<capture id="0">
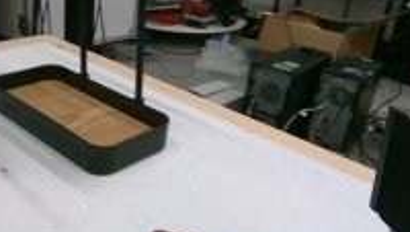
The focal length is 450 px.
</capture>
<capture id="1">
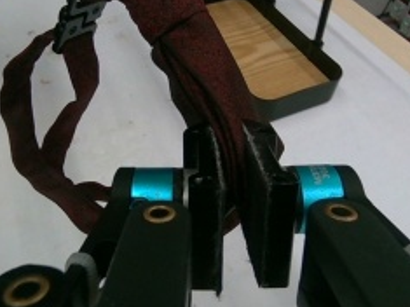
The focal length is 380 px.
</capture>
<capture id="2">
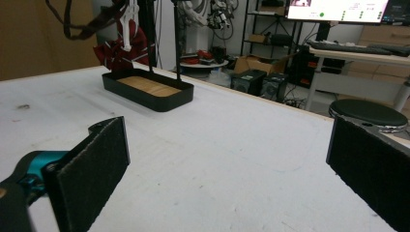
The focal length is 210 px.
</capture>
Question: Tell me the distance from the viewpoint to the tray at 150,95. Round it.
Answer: 15 inches

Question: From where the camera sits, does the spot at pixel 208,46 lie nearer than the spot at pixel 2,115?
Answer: No

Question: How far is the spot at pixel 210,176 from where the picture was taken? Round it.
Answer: 9 inches

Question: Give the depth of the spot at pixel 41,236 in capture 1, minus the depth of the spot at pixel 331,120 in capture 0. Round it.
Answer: -60 inches

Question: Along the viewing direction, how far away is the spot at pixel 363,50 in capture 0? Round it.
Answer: 106 inches

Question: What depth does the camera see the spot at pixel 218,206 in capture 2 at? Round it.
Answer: 8 inches

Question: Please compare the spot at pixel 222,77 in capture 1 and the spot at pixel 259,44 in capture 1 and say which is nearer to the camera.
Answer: The spot at pixel 222,77 in capture 1

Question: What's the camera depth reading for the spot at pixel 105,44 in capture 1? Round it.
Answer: 17 inches

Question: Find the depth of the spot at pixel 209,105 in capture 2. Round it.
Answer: 16 inches

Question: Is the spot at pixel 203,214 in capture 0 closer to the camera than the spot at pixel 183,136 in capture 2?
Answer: No

